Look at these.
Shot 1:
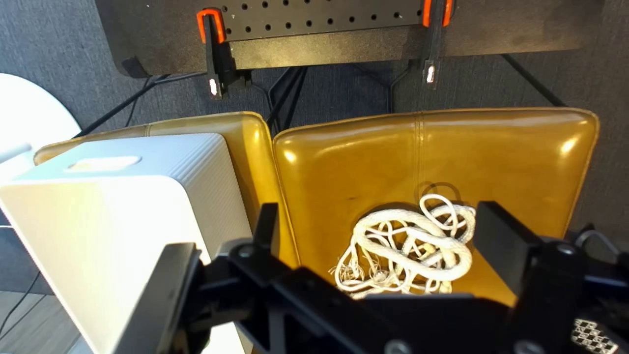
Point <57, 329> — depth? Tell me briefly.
About 166.7 centimeters.
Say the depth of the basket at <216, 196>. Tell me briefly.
52.5 centimeters, roughly.
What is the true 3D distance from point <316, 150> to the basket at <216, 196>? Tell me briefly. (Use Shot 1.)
16.7 centimeters
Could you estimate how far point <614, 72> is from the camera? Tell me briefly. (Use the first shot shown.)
Around 107.0 centimeters.
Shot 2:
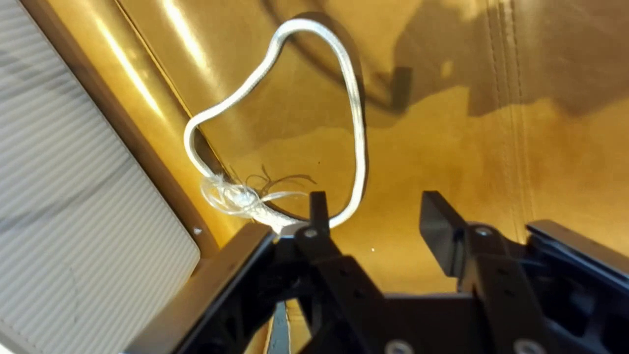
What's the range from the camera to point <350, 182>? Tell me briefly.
Roughly 28.1 centimeters.
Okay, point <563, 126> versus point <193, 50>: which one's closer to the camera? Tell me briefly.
Point <563, 126>, I think.
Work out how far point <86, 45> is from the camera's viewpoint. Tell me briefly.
Close to 25.9 centimeters.
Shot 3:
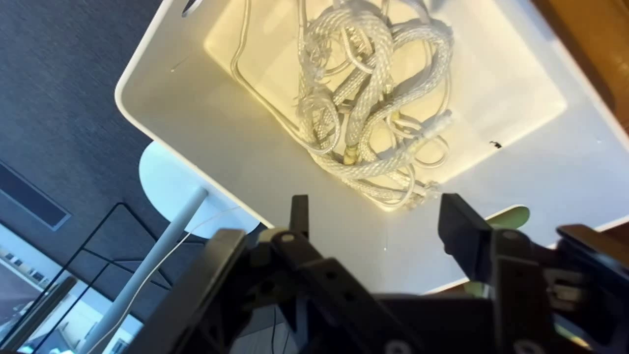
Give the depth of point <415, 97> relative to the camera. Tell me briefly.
39.7 centimeters.
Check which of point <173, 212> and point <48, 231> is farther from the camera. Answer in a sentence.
Point <48, 231> is further away.
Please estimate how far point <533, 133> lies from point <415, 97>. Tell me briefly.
Looks like 14.8 centimeters.
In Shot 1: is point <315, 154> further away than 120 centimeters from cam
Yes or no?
No.
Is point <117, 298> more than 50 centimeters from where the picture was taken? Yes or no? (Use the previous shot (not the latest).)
No.
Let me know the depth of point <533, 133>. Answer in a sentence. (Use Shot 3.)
I'd estimate 41.6 centimeters.
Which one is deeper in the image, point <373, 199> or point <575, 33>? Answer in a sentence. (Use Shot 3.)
Point <373, 199> is further away.
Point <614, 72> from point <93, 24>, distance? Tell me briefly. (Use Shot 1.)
About 168.2 centimeters apart.
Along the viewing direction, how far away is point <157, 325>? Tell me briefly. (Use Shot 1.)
Roughly 8.3 centimeters.
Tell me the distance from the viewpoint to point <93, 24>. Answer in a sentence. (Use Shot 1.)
The camera is 125.2 centimeters from point <93, 24>.
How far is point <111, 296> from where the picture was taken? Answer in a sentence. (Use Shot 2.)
Point <111, 296> sits about 27.2 centimeters away.
